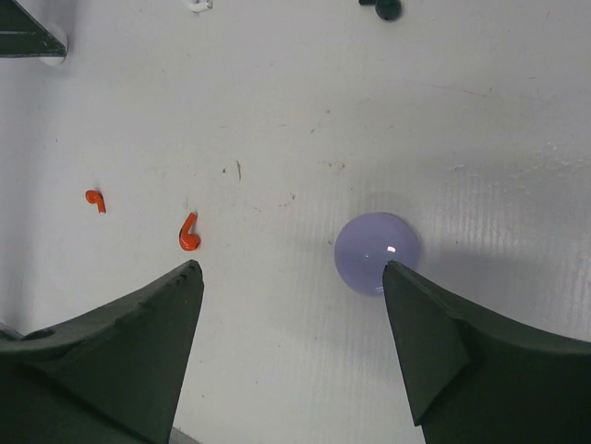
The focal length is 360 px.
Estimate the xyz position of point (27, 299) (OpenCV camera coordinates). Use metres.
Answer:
(-0.375, 0.104, 0.495)

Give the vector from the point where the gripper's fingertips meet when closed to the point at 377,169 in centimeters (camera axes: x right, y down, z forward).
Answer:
(5.1, -5.2, 7.4)

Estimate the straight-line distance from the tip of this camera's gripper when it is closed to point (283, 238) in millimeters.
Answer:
112

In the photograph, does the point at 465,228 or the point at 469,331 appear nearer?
the point at 469,331

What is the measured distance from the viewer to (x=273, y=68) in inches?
10.57

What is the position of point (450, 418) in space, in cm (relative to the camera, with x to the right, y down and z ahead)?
(3.8, 4.7, 8.7)

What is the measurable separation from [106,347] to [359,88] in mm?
209

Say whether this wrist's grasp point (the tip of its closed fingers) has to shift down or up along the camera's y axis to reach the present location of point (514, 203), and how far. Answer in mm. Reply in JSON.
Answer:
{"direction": "up", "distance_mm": 28}

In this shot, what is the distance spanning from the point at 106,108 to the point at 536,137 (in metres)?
0.403

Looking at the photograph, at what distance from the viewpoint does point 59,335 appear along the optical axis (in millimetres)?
73

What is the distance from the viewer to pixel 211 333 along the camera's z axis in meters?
0.299

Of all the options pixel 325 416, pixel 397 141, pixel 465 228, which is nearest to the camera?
pixel 465 228

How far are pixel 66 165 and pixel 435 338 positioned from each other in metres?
0.481

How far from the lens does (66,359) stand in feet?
0.201

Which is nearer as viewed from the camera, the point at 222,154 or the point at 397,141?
the point at 397,141

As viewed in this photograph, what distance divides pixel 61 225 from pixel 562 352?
51.6 cm

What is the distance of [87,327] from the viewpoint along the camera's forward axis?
0.257 ft

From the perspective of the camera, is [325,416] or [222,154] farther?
[222,154]

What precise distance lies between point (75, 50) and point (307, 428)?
1.600 ft

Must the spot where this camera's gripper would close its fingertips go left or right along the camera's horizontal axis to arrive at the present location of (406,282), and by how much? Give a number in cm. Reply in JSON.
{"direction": "right", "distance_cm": 3.8}

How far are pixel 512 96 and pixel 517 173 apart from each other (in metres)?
0.040

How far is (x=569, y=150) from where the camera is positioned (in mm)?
171

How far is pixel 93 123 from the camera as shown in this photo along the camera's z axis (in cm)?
40.7

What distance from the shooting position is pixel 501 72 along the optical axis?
0.187 m

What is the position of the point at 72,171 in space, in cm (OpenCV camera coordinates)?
(-27.2, -6.4, 43.2)

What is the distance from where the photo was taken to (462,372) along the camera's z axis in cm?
8.1

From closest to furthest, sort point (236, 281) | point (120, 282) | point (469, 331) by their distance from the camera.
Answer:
point (469, 331), point (236, 281), point (120, 282)
